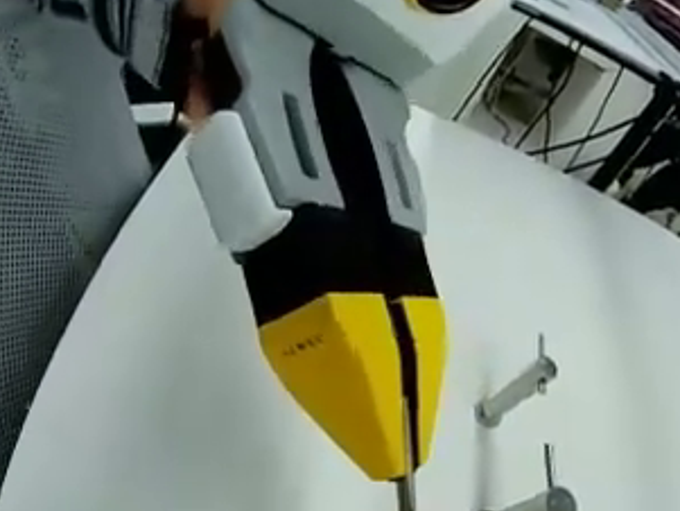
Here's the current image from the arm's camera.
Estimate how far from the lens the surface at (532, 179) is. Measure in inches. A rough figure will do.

19

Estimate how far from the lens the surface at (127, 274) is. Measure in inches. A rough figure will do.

11

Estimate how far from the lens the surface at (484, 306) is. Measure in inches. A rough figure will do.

13

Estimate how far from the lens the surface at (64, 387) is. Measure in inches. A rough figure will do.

8

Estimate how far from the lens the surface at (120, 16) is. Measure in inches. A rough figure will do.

6

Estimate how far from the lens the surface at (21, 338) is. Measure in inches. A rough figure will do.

9

